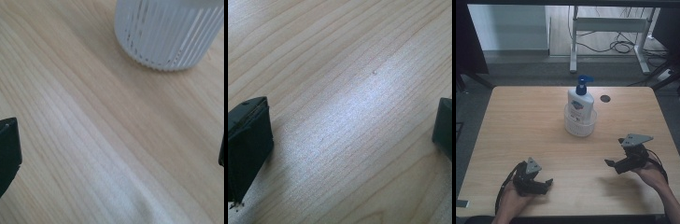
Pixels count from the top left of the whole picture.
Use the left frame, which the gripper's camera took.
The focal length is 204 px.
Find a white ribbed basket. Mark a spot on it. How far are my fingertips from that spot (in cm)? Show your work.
Where the fingertips would meet: at (117, 123), depth ≈ 11.2 cm
White ribbed basket: at (174, 35), depth ≈ 18.9 cm
Forward = object depth - fingertip depth = 18.9 - 11.2 = 7.7 cm
Right of the fingertips ≈ 5.9 cm
Down from the fingertips ≈ -7.7 cm
Distance = √(forward² + right² + down²) = √(7.7² + 5.9² + (-7.7)²) = 12.4 cm
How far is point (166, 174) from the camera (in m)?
0.167
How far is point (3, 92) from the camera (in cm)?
20.2
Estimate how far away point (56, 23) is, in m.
0.270
